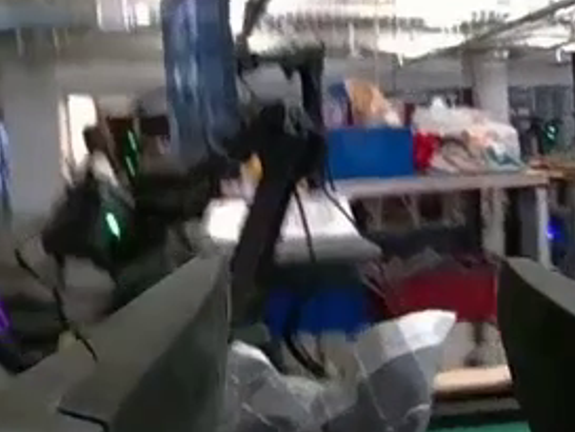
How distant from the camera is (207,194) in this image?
66.0cm

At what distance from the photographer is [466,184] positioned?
2232 mm

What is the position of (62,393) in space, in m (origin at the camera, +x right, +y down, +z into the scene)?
(-0.021, 0.016, 0.065)

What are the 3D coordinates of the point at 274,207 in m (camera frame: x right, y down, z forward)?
(-0.014, -0.011, 0.792)

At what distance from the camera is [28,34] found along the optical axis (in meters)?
3.434

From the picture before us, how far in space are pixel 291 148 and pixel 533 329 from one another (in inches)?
28.50

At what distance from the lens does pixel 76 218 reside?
585 millimetres

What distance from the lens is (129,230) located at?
599 millimetres

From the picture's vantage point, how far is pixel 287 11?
4141 millimetres

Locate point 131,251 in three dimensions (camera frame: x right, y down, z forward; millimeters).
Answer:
(-135, 30, 600)

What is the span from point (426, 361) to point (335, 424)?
2.54 inches

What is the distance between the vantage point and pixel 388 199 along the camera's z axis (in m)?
2.243

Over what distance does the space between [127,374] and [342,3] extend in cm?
430.5

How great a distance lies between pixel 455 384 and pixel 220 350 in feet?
2.576

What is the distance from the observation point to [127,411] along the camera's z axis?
63 millimetres

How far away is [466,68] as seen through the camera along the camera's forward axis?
13.983 ft
